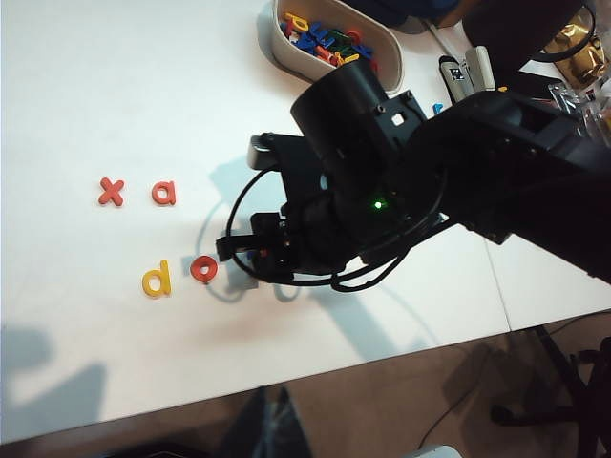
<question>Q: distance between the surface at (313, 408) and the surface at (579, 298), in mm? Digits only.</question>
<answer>797</answer>
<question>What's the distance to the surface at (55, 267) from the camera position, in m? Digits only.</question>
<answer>0.360</answer>
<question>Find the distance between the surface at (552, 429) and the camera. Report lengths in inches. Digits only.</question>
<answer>65.9</answer>
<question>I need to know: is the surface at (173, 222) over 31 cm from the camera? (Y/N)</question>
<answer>Y</answer>
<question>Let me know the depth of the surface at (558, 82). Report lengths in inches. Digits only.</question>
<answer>34.7</answer>
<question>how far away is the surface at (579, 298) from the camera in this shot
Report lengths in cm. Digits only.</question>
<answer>69.5</answer>
